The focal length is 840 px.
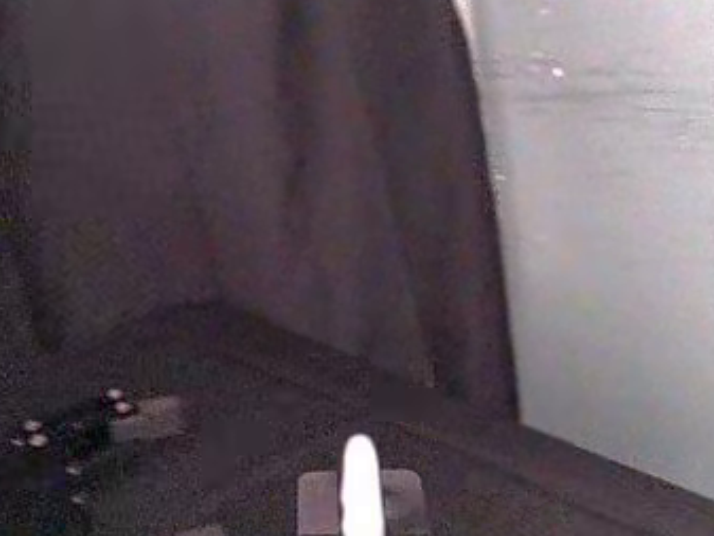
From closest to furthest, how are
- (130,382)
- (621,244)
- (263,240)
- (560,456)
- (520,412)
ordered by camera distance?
1. (560,456)
2. (130,382)
3. (621,244)
4. (263,240)
5. (520,412)

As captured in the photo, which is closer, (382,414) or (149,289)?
(382,414)

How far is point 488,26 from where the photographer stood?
2.795ft

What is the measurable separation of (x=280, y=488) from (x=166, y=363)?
0.238m

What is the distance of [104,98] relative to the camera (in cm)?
77.5

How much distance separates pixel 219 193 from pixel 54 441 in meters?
0.503

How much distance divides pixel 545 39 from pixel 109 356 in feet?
1.692

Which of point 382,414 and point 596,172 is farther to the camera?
point 596,172

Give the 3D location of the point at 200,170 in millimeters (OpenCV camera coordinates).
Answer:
(-161, -100, 843)

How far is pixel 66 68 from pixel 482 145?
1.390ft

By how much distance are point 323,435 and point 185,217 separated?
342 mm

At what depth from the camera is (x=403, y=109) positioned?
0.869 m

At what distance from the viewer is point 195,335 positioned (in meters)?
0.789

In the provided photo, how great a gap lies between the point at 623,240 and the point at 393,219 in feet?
0.784

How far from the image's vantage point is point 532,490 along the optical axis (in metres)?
0.506

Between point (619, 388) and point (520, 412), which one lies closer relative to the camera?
point (619, 388)

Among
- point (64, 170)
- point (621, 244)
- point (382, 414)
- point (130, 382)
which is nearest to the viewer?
point (382, 414)

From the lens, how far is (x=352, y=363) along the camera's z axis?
0.688 metres

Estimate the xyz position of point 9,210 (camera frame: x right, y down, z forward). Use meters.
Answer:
(-0.323, -0.053, 0.754)

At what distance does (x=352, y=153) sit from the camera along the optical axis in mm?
887

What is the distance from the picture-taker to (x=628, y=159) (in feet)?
2.585

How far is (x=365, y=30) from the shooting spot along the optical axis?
33.19 inches

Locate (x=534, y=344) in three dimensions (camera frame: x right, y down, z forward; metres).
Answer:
(0.198, 0.083, 0.962)
